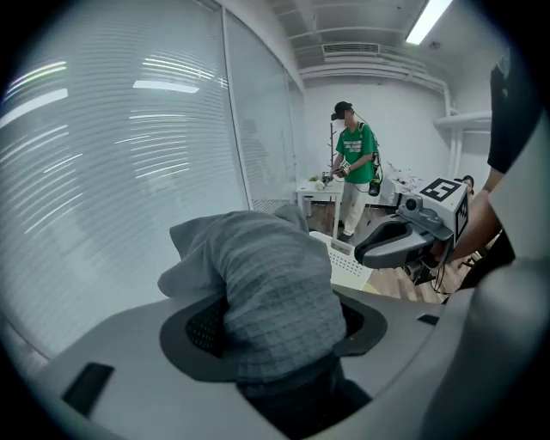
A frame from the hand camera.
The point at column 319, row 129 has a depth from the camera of 213 cm.
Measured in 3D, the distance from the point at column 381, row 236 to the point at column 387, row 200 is 317 cm.
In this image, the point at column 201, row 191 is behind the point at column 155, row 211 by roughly 16 cm.
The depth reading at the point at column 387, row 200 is 227 cm.
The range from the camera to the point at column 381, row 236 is 14 cm.
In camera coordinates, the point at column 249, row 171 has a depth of 77 cm.
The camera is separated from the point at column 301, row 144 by 179 cm.
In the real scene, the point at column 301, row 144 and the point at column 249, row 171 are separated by 146 cm, point to point.
